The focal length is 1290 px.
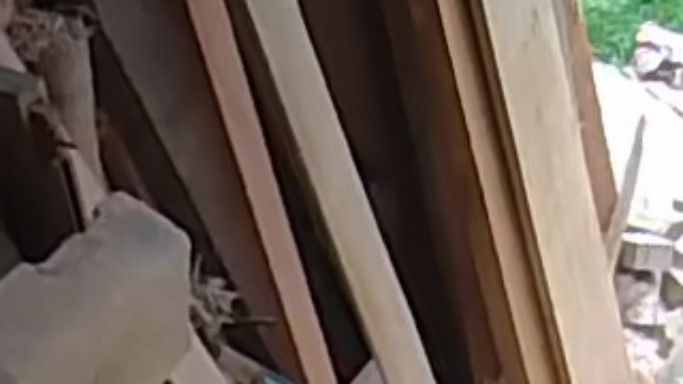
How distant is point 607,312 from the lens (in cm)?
142.8

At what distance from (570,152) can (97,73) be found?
1.651 ft

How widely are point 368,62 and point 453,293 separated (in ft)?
0.976

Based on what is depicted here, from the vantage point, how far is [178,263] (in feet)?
2.698

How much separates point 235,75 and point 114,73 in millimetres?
224

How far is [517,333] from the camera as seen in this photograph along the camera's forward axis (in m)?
1.305

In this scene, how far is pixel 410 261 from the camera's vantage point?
140.9 centimetres

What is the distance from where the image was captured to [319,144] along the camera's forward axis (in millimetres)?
870

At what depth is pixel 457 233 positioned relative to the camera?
1314 millimetres

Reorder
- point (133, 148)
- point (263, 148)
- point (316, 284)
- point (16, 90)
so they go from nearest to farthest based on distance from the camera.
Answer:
point (16, 90), point (263, 148), point (316, 284), point (133, 148)

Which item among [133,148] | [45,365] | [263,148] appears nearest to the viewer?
[45,365]

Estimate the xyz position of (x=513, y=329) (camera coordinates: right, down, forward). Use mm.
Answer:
(173, 139, 1301)

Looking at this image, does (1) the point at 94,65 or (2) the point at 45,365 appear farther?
(1) the point at 94,65

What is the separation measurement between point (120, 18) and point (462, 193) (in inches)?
14.71

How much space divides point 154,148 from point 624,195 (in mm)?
803

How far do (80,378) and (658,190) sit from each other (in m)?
1.233

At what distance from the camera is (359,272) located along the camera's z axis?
927 millimetres

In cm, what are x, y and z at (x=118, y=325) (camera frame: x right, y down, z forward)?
(-13.3, 7.9, 78.6)

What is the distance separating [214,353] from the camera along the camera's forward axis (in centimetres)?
115.6

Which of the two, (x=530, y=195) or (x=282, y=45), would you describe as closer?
(x=282, y=45)

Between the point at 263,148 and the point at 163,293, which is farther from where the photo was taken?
the point at 263,148

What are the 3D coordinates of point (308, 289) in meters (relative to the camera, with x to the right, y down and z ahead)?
(-0.026, 0.076, 1.023)

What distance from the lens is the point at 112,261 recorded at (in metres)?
0.793
